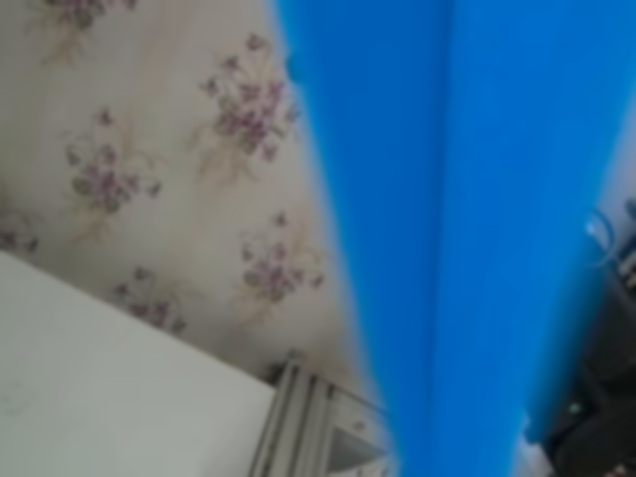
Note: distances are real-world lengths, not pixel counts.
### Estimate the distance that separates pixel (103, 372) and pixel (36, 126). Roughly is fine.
290 millimetres

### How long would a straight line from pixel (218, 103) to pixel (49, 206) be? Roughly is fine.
261 millimetres

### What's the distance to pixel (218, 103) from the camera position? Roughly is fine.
687 millimetres

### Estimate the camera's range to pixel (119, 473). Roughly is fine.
607 millimetres

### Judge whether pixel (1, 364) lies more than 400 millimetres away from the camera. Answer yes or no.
Yes

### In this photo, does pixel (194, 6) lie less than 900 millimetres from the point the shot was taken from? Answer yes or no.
Yes

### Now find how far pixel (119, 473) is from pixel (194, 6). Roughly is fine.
467 millimetres

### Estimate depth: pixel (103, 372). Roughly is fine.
683 millimetres

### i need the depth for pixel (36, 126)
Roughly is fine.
739 millimetres

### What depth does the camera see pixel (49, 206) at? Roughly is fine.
782 millimetres

